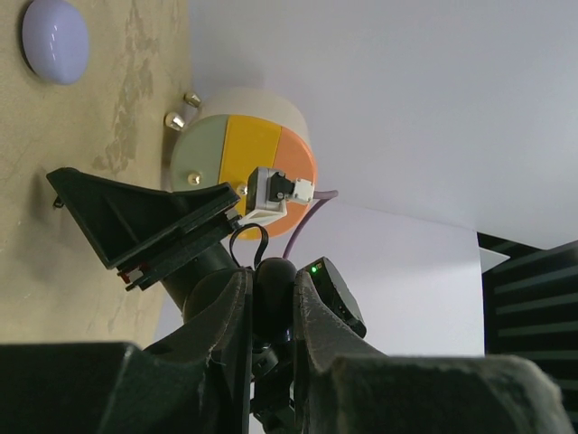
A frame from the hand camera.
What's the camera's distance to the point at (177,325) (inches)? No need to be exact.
33 inches.
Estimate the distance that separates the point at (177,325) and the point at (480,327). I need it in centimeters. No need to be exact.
88 centimeters.
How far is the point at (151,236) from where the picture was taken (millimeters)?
241 millimeters.
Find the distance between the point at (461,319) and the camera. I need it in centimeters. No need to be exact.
106 centimeters.
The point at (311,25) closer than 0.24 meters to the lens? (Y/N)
N.
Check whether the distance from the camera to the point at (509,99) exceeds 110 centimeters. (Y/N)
N.
